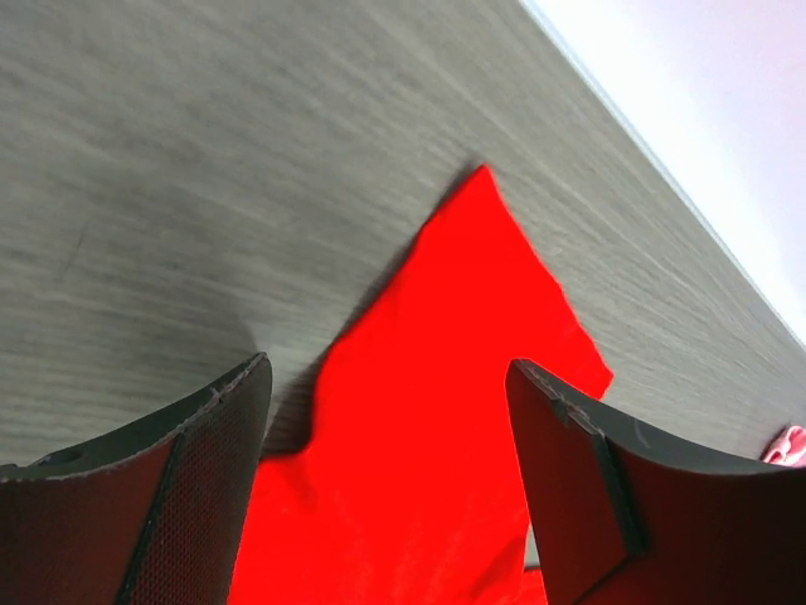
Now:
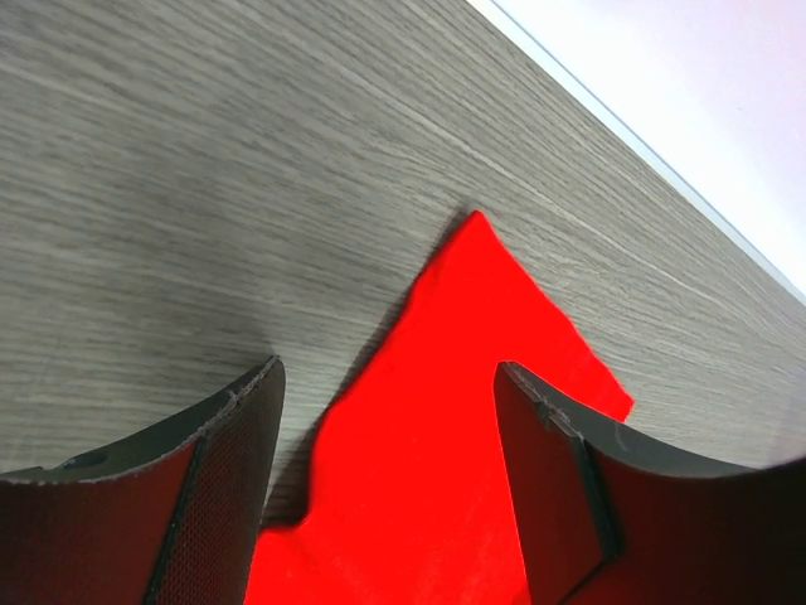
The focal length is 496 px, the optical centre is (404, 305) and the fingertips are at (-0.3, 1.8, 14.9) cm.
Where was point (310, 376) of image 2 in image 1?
[315, 311]
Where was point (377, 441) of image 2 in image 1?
[375, 384]
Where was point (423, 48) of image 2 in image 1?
[442, 1]
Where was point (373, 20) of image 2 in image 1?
out of view
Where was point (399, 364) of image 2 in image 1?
[401, 309]
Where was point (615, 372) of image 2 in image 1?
[598, 346]
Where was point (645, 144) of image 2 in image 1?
[634, 129]
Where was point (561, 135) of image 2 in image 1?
[561, 105]
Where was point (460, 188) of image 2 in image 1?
[468, 142]
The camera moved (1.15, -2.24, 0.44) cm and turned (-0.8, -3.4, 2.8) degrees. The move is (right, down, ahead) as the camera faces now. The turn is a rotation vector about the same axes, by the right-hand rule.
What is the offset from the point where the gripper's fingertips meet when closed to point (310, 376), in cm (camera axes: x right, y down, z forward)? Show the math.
In image 1: (315, 311)
Lens distortion: small
Without the rotation = (315, 311) rotated by (0.8, 3.4, -2.8) degrees = (345, 308)
Shift in y = 308 − 376 = -68 px
Pixels from centre = 308 − 305 = 3 px
Depth = (focal length × move down − pixels from centre × move ahead) / shift = (496 × (-2.24) − 3 × 0.44) / (-68) = (-1111.04 − 1.32) / (-68) = -1112.36 / (-68) = 16.4 cm
Right of the camera = (x − centre x) × depth / focal length = (310 − 404) × 16.4 / 496 = -3.1 cm
Down from the camera = (y − centre y) × depth / focal length = (376 − 305) × 16.4 / 496 = 2.3 cm
From the fingertips = (right, down, depth) − fingertips = (-3.1, 2.3, 16.4) − (-0.3, 1.8, 14.9) = (-2.8, 0.5, 1.5) cm
Between the fingers? maybe
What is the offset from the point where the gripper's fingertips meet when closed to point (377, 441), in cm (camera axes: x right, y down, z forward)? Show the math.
In image 1: (375, 384)
Lens distortion: small
Without the rotation = (375, 384) rotated by (0.8, 3.4, -2.8) degrees = (408, 377)
Shift in y = 377 − 441 = -64 px
Pixels from centre = 377 − 305 = 72 px
Depth = (focal length × move down − pixels from centre × move ahead) / shift = (496 × (-2.24) − 72 × 0.44) / (-64) = (-1111.04 − 31.68) / (-64) = -1142.72 / (-64) = 17.9 cm
Right of the camera = (x − centre x) × depth / focal length = (377 − 404) × 17.9 / 496 = -1.0 cm
Down from the camera = (y − centre y) × depth / focal length = (441 − 305) × 17.9 / 496 = 4.9 cm
From the fingertips = (right, down, depth) − fingertips = (-1.0, 4.9, 17.9) − (-0.3, 1.8, 14.9) = (-0.7, 3.1, 3.0) cm
Between the fingers? no
